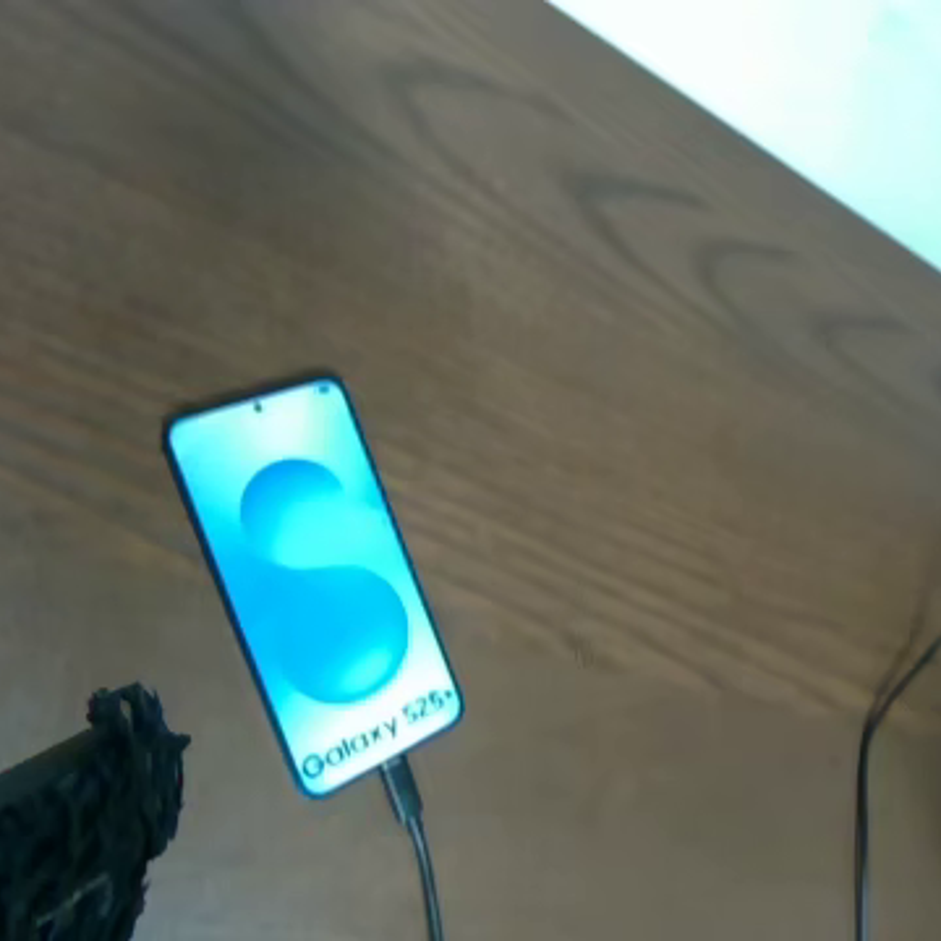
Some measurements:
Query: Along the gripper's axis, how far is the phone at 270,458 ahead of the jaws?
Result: 23.3 cm
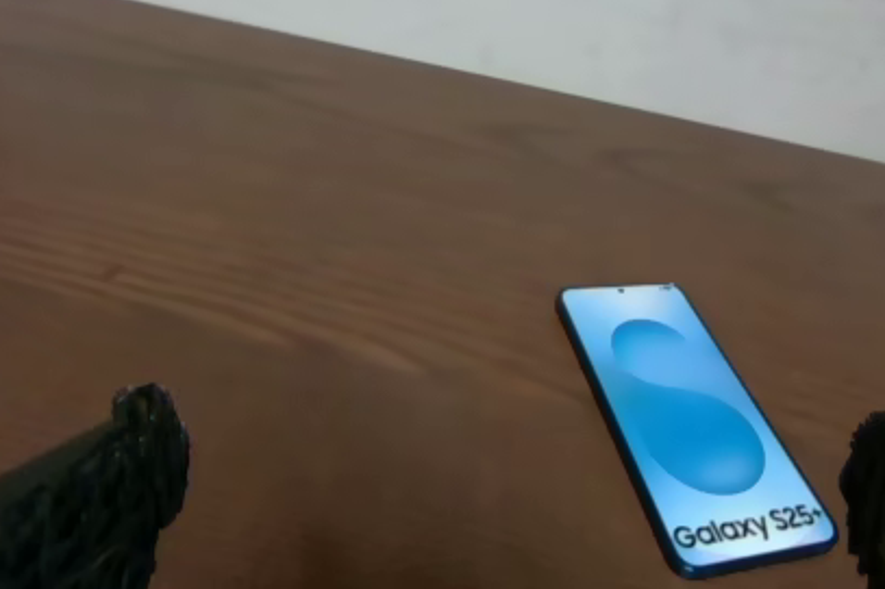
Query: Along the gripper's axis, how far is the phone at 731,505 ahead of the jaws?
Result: 12.8 cm
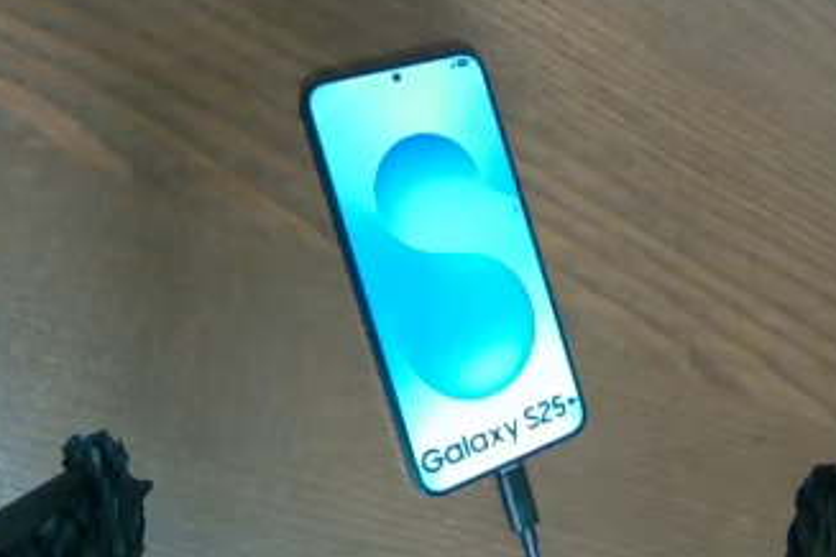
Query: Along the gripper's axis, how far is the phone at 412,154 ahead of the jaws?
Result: 21.9 cm
